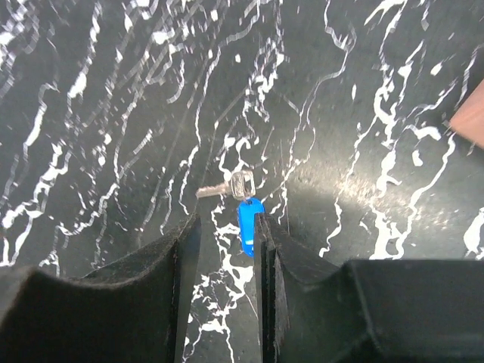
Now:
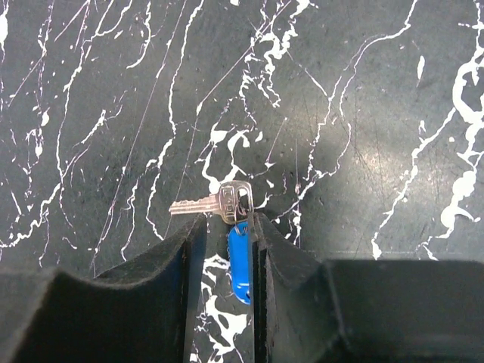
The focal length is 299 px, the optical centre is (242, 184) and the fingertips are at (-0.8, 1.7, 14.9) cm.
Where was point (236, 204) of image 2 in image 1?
[243, 186]
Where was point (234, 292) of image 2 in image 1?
[244, 250]
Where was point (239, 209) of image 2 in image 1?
[245, 190]
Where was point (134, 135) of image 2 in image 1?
[171, 146]
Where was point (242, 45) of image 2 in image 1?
[243, 85]
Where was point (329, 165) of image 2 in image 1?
[303, 156]
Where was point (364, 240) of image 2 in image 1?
[330, 204]
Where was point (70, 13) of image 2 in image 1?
[130, 71]
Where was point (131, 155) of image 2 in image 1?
[170, 159]
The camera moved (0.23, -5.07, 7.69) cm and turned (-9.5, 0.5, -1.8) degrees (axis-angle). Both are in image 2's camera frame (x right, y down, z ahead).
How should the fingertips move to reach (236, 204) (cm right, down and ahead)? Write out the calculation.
Same point in image 1: (243, 186)
Lens distortion: small
Corrected for the turn = (243, 186) rotated by (9.5, -0.5, 1.8) degrees = (241, 136)
Parallax in y = 136 - 204 = -68 px
Pixels from centre = 136 - 184 = -48 px
Depth = (focal length · move down - pixels from centre · move ahead) / parallax = (299 · (-5.07) - (-48) · 7.69) / (-68) = (-1515.93 - (-369.12)) / (-68) = -1146.81 / (-68) = 16.9 cm
Right of the camera = (x - centre x) · depth / focal length = (236 - 242) · 16.9 / 299 = -0.3 cm
Down from the camera = (y - centre y) · depth / focal length = (204 - 184) · 16.9 / 299 = 1.1 cm
Offset = (right, down, depth) - fingertips = (-0.3, 1.1, 16.9) - (-0.8, 1.7, 14.9) = (0.5, -0.6, 2.0) cm
If I closed now, would that point be between the fingertips? no
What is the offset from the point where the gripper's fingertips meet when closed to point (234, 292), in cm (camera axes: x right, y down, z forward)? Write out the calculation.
Same point in image 1: (244, 250)
Lens distortion: small
Corrected for the turn = (244, 250) rotated by (9.5, -0.5, 1.8) degrees = (240, 199)
Parallax in y = 199 - 292 = -93 px
Pixels from centre = 199 - 184 = 15 px
Depth = (focal length · move down - pixels from centre · move ahead) / parallax = (299 · (-5.07) - 15 · 7.69) / (-93) = (-1515.93 - 115.35) / (-93) = -1631.28 / (-93) = 17.5 cm
Right of the camera = (x - centre x) · depth / focal length = (234 - 242) · 17.5 / 299 = -0.5 cm
Down from the camera = (y - centre y) · depth / focal length = (292 - 184) · 17.5 / 299 = 6.3 cm
Offset = (right, down, depth) - fingertips = (-0.5, 6.3, 17.5) - (-0.8, 1.7, 14.9) = (0.3, 4.6, 2.6) cm
If I closed now, would that point be between the fingertips? no
